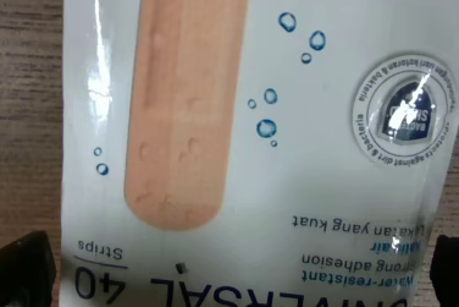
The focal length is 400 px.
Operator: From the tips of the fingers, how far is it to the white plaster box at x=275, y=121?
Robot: 1.4in
